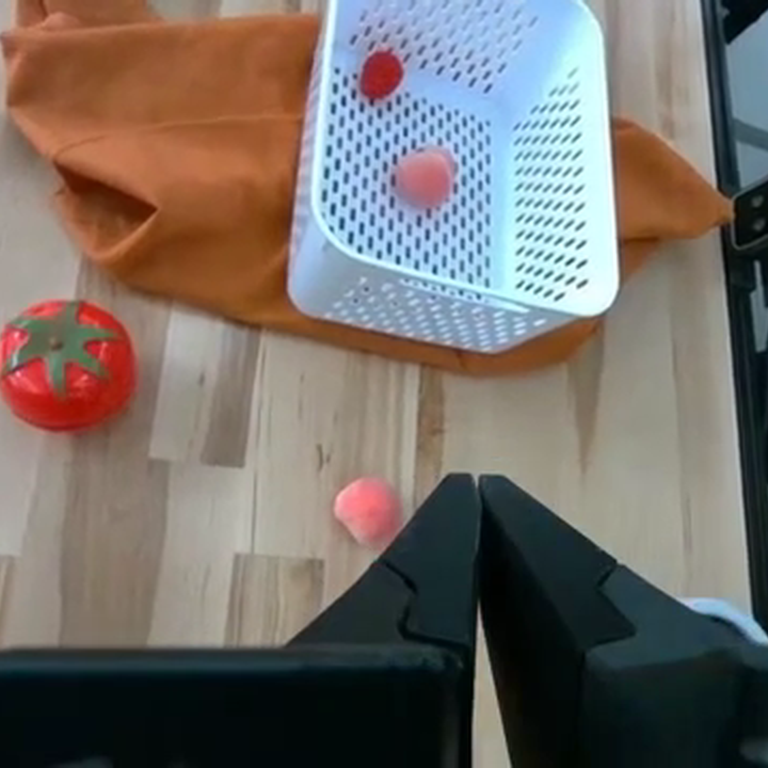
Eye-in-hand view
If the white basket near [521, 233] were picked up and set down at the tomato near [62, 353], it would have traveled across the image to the left.
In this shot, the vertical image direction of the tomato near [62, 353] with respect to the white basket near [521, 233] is down.
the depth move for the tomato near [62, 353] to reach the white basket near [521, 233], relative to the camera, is farther
